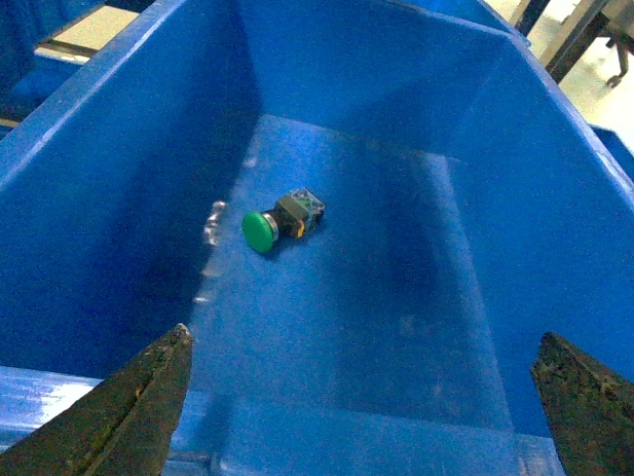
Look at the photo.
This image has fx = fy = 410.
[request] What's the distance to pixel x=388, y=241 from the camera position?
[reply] About 0.435 m
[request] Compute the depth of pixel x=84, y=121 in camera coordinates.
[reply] About 0.208 m
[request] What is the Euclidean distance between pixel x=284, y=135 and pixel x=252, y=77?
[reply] About 0.082 m
